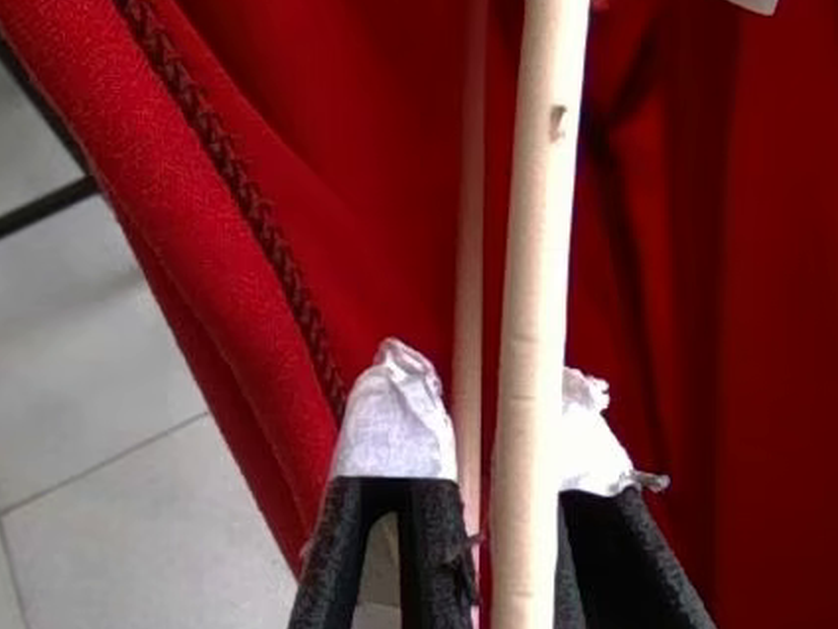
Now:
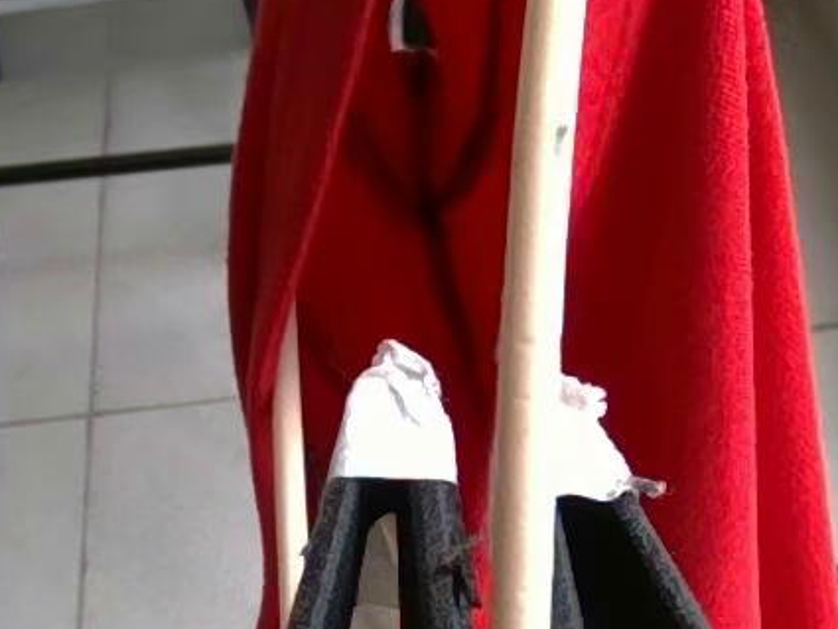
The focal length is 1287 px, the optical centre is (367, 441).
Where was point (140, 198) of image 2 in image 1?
out of view
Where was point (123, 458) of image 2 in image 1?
[42, 549]
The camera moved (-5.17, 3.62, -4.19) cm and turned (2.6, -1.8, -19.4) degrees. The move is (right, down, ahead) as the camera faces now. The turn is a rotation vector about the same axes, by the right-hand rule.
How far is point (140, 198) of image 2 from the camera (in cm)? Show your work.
Match in image 1: out of view, so can't triangulate
Estimated depth ≈ 145.3 cm
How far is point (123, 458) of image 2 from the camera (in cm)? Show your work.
Match in image 1: (42, 549)
Lens distortion: small
Corrected for the turn = (42, 549) rotated by (-2.6, 1.8, 19.4) degrees = (56, 499)
Parallax in x = 56 − 123 = -67 px
Pixels from centre = 56 − 367 = -311 px
Depth = (focal length × move right − pixels from centre × move ahead) ÷ parallax = (1287 × (-5.17) − (-311) × (-4.19)) ÷ (-67) = (-6653.79 − 1303.09) ÷ (-67) = -7956.88 ÷ (-67) = 118.8 cm
